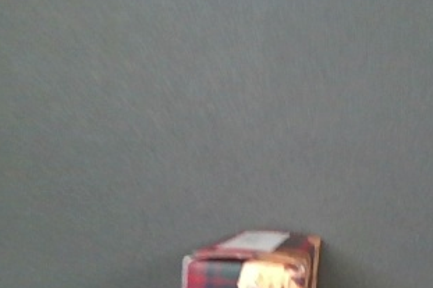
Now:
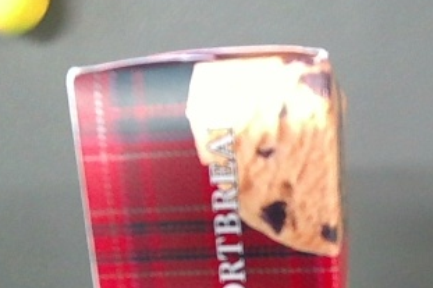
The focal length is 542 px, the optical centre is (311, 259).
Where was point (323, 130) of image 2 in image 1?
moved
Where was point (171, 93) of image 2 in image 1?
moved
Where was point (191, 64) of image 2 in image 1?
moved
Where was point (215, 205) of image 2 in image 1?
moved
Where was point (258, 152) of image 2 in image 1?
moved
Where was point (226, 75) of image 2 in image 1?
moved
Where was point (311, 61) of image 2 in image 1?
moved
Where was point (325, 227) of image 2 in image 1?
moved
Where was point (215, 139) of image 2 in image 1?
moved
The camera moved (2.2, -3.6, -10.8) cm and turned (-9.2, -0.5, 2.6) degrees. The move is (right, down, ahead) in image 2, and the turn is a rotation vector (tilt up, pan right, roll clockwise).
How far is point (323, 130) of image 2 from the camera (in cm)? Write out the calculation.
Same point in image 1: it moved, so can't triangulate
Depth by eye ~ 7.2 cm
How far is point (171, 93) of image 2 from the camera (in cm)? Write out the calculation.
Same point in image 1: it moved, so can't triangulate
Depth by eye ~ 7.1 cm
